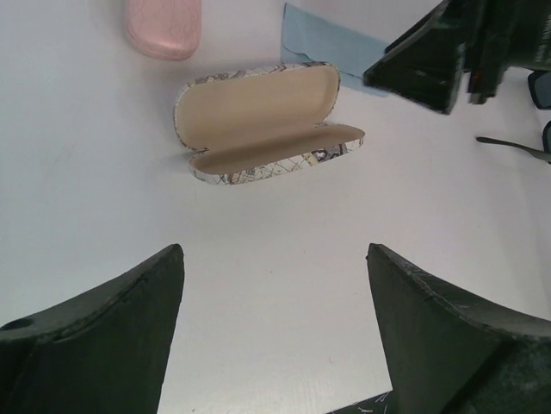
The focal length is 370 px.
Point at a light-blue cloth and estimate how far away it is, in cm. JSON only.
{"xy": [319, 40], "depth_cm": 40.2}
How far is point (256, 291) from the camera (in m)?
0.306
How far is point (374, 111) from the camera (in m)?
0.410
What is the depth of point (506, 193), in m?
0.472
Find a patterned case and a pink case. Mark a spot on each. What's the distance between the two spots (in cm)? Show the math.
Patterned case: at (312, 159), depth ≈ 29.8 cm
Pink case: at (163, 21), depth ≈ 29.4 cm
Gap across the image ≈ 16.2 cm
Depth gap = 29.8 - 29.4 = 0.4 cm
Total distance = √(gap across the image² + depth gap²) = √(16.2² + 0.4²) = 16.2 cm
